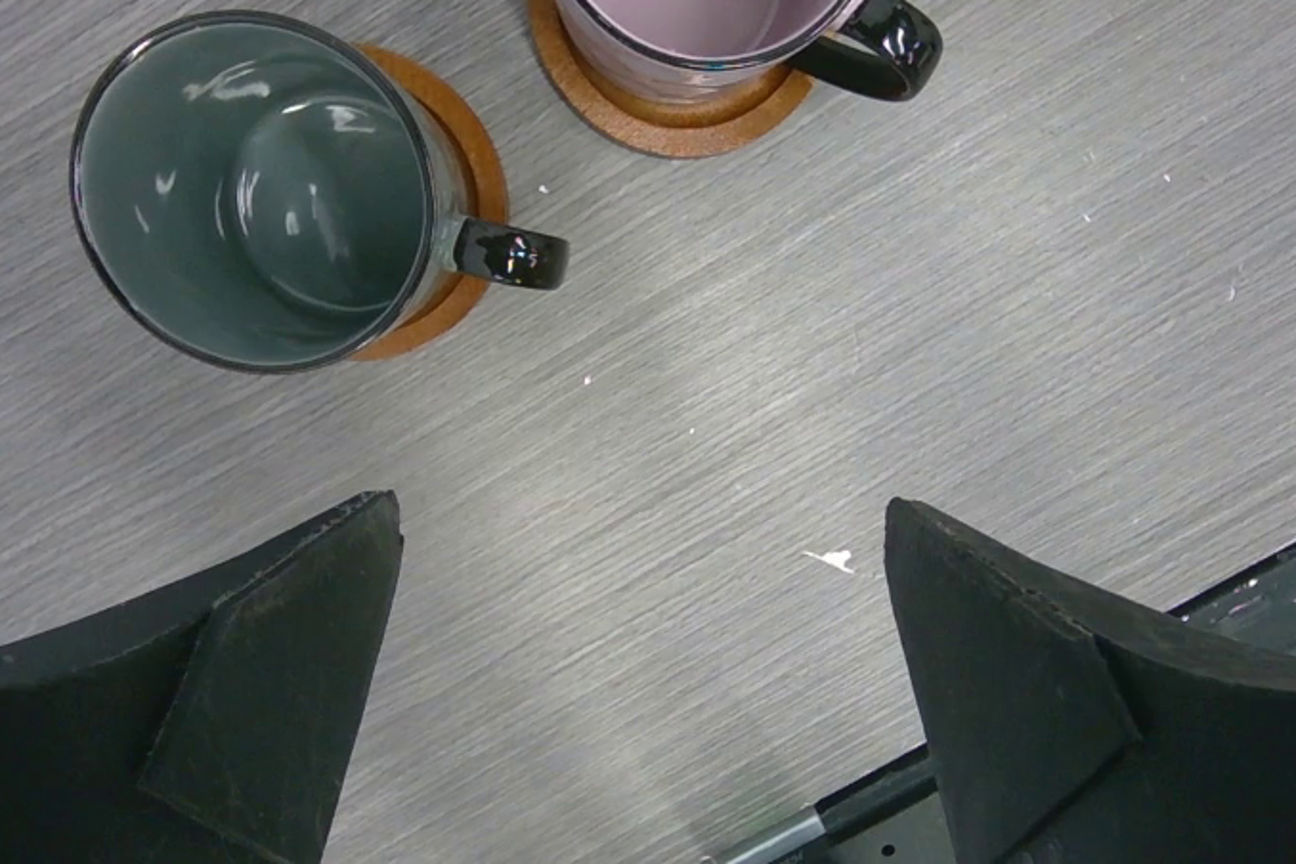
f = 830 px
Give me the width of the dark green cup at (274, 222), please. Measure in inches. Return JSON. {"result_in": 3.6}
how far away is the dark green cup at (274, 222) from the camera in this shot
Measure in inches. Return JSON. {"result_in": 11.2}
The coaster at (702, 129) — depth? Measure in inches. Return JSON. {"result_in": 11.5}
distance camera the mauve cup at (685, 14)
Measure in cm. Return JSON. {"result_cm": 28.4}
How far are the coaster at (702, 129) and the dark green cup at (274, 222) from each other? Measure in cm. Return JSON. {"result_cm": 15.3}
